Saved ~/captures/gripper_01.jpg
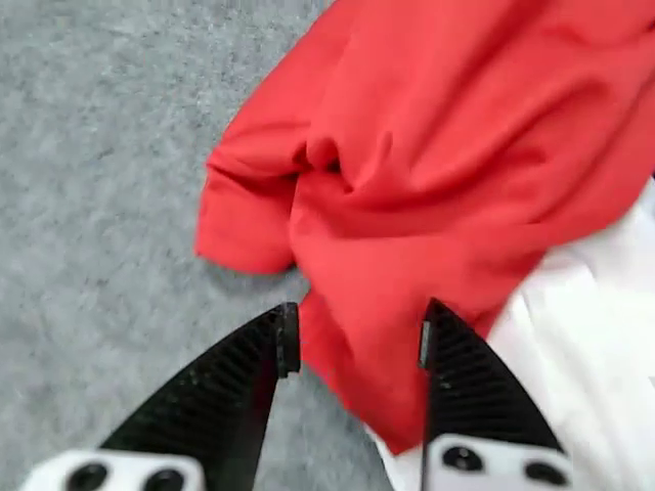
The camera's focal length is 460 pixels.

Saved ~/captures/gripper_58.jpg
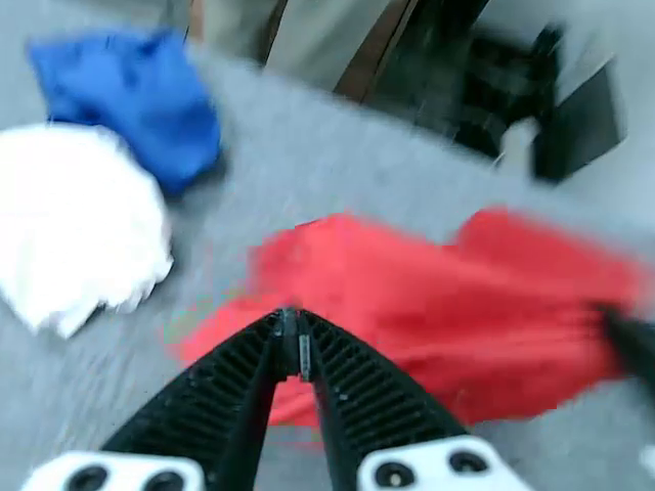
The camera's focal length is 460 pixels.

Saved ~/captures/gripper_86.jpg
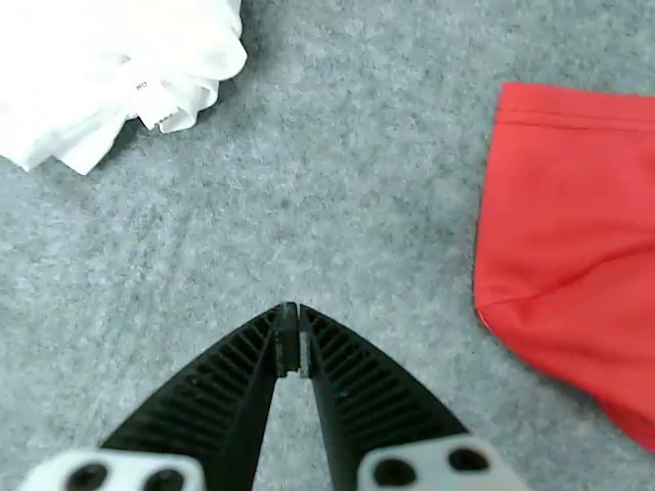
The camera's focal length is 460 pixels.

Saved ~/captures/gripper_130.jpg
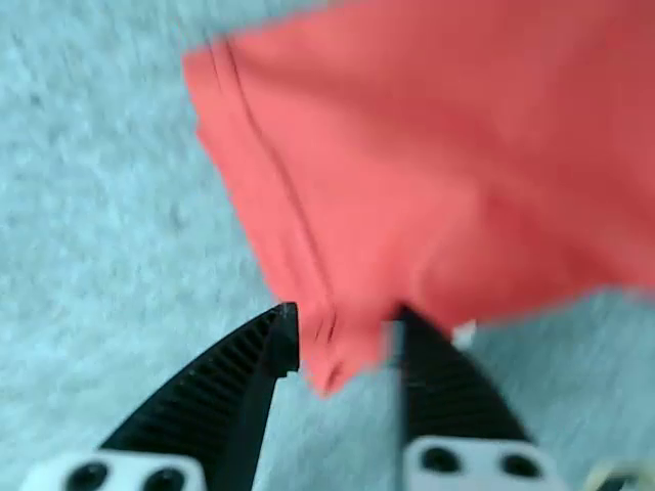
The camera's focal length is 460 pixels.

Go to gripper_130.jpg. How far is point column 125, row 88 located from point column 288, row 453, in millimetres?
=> 189 mm.
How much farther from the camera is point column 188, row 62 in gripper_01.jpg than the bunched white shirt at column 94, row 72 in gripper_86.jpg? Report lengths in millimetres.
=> 29 mm.
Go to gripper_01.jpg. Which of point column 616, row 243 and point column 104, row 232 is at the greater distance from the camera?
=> Point column 104, row 232.
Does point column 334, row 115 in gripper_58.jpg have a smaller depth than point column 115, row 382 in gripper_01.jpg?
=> No.
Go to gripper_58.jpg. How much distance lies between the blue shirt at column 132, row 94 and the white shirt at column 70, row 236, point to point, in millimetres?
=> 122 mm.
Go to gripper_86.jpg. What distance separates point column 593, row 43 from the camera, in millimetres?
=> 208 mm.
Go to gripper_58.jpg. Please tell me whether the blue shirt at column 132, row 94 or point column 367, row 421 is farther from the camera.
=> The blue shirt at column 132, row 94.
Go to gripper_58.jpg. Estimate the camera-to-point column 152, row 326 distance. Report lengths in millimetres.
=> 354 mm.
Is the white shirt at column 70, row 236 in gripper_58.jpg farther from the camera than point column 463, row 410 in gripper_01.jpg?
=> Yes.
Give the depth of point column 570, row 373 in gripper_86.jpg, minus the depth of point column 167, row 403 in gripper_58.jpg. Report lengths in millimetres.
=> 116 mm.
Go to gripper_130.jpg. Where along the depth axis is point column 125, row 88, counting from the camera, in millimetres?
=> 187 mm.
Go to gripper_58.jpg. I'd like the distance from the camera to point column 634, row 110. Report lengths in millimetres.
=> 907 mm.
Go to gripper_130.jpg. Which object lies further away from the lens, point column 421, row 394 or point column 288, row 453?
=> Point column 288, row 453.
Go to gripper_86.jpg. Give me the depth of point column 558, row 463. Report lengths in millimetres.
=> 227 mm.
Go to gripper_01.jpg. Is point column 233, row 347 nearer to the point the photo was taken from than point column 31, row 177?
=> Yes.
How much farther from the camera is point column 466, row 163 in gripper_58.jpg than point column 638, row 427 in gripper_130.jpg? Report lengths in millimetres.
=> 243 mm.
